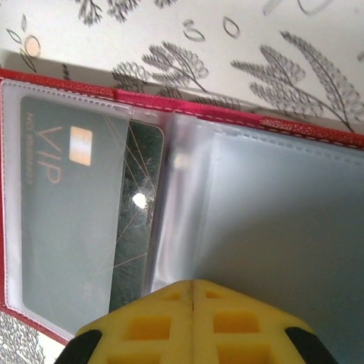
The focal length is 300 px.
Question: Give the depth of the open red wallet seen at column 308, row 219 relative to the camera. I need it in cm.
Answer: about 7.2 centimeters

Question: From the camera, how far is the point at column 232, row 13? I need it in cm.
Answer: about 7.5 centimeters

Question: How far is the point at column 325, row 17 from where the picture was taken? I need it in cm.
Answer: about 6.6 centimeters

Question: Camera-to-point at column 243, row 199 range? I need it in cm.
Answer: about 7.8 centimeters

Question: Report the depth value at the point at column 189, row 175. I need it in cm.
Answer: about 8.3 centimeters

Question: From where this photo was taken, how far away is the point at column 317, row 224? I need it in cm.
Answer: about 7.1 centimeters

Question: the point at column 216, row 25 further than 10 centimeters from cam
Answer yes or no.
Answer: no

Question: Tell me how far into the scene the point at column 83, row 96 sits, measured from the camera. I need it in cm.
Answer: about 9.1 centimeters

